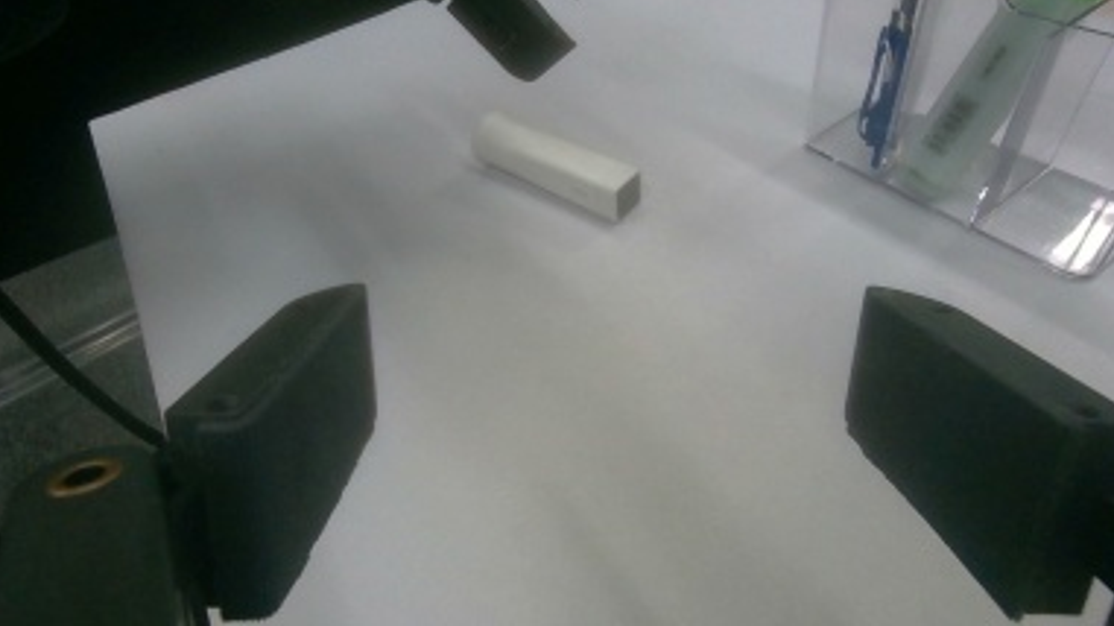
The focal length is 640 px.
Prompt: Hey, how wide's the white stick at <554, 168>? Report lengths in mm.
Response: Maybe 24 mm.

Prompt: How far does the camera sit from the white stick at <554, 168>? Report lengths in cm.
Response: Close to 29.1 cm.

